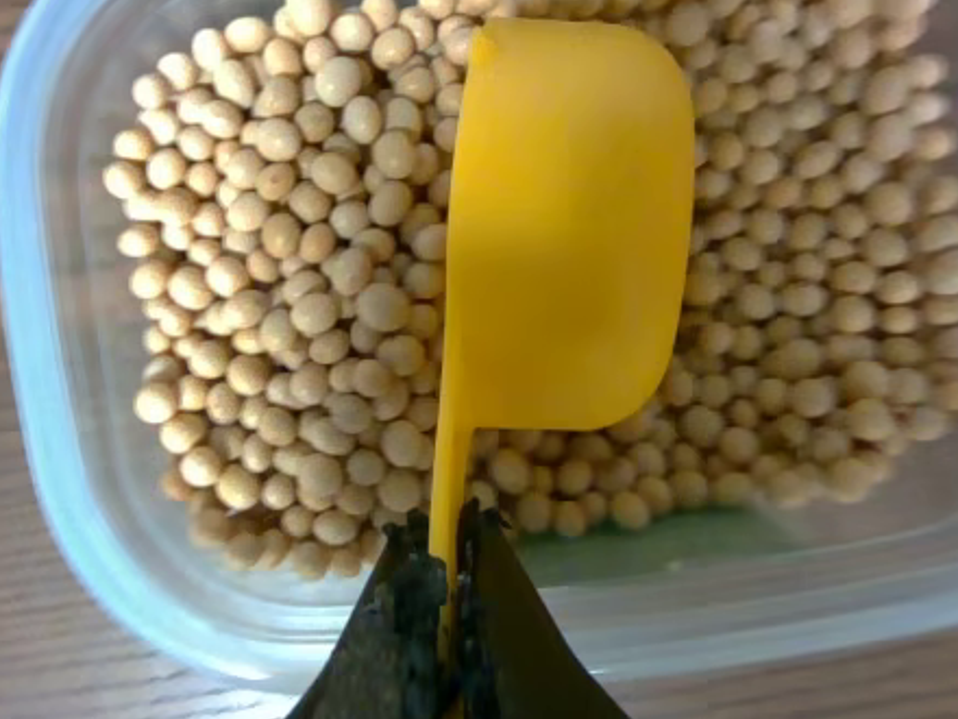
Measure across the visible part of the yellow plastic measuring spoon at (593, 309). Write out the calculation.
Real size ≈ 3.4 cm
Edge pixels: (446, 300), (678, 315)
Size in pixels = √((678 - 446)² + (315 - 300)²) = 232 px
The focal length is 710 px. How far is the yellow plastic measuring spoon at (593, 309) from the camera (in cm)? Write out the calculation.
Depth = focal length × real size / size in pixels = 710 × 3.4 / 232 = 10.4 cm
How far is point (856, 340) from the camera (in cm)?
12.0
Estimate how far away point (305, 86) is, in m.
0.116
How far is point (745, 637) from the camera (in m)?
0.099
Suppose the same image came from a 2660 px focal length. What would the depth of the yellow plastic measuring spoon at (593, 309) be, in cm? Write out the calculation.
Depth = focal length × real size / size in pixels = 2660 × 3.4 / 232 = 39.0 cm
